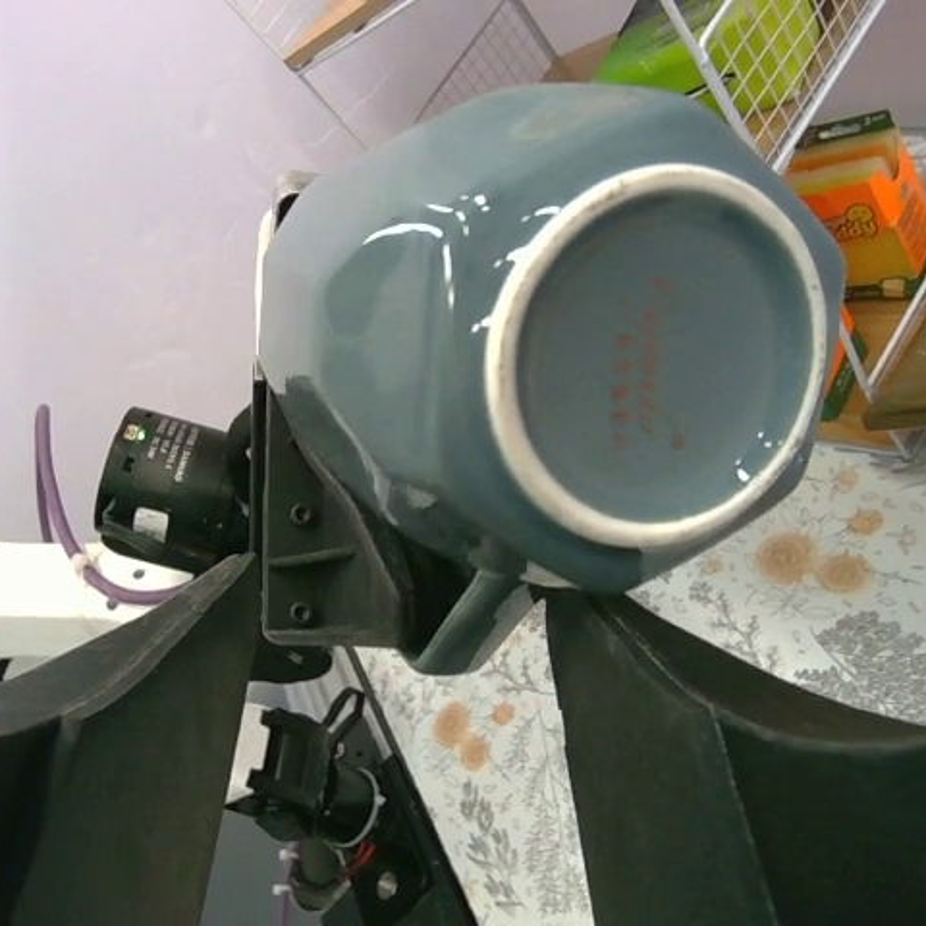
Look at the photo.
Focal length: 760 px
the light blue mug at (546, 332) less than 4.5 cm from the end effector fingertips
Nope
